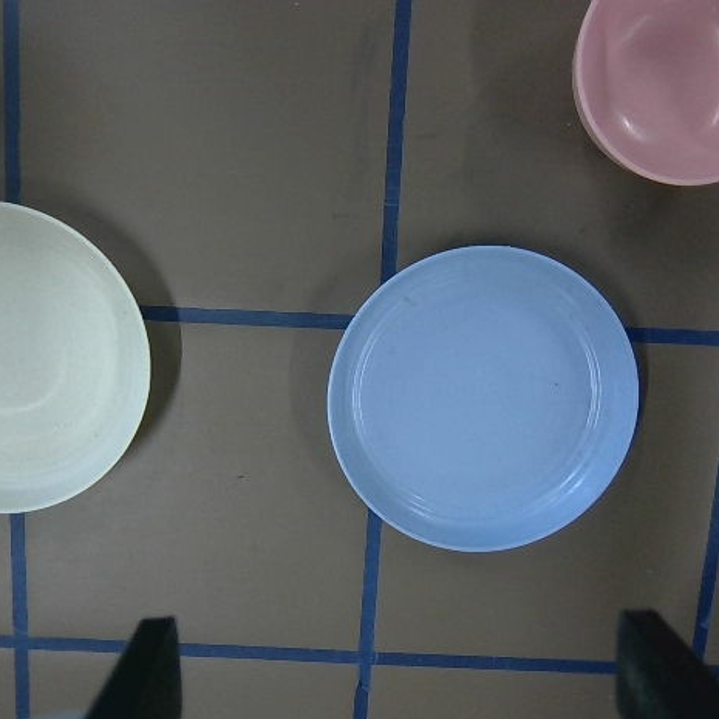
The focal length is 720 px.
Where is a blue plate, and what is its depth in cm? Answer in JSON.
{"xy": [484, 395], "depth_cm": 48.4}
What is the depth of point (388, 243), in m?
0.472
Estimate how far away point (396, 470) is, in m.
0.489
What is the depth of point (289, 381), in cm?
48.6
